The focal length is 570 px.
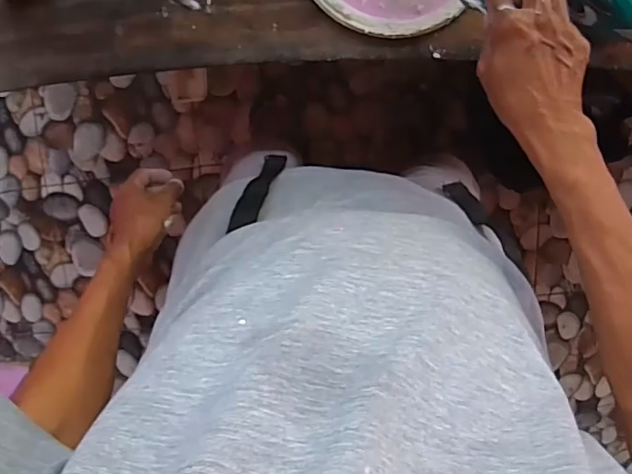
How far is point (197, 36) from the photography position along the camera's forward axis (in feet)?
1.699

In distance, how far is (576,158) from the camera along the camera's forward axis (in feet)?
1.131

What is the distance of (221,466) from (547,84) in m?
0.304

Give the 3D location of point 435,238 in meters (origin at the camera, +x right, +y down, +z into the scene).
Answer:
(0.073, 0.001, 0.342)

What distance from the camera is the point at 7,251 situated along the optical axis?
1.358m

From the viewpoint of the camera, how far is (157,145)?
126.8cm

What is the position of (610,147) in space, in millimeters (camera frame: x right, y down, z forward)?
(623, -195, 1085)

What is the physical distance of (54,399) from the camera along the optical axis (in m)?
0.360

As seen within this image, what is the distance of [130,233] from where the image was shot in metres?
0.516

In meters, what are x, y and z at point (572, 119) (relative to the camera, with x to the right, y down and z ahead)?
(0.172, -0.081, 0.350)

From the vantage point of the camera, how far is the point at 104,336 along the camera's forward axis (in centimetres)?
42.7

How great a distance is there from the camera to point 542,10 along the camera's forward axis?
1.121ft

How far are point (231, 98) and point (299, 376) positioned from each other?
1.078 meters

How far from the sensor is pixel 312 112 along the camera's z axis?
4.183ft
